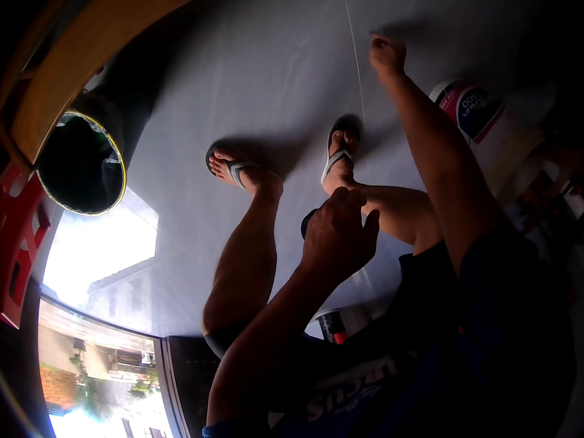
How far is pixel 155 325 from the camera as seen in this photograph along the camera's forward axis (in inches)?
78.99

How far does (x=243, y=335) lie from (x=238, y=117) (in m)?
0.481

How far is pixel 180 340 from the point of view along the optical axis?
1.745 meters

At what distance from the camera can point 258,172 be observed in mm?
572

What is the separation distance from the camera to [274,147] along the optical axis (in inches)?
24.24

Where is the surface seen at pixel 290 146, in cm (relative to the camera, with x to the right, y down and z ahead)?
(-0.6, -21.0, 62.5)

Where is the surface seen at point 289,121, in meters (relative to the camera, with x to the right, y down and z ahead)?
(-0.010, -0.257, 0.553)

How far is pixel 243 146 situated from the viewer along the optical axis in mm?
606

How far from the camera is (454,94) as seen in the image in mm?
455

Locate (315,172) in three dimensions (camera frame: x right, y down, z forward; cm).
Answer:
(7.6, -15.3, 72.5)

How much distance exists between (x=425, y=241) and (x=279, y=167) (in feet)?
1.529

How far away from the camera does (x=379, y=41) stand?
0.323m

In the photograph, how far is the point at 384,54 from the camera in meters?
0.325

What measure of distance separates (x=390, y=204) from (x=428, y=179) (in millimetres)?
187

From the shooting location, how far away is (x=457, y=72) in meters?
0.454

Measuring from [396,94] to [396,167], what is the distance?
47.4 centimetres

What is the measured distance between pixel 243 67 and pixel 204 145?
0.746 feet
